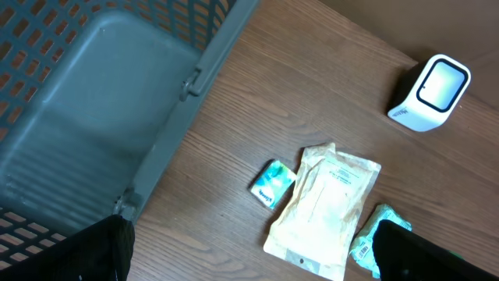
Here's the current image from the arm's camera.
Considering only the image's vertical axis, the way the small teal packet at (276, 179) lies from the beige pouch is up.
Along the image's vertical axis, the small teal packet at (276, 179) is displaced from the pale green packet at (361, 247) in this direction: up.
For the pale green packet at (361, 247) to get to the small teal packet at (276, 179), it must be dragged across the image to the left.
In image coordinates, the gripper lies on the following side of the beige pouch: left.
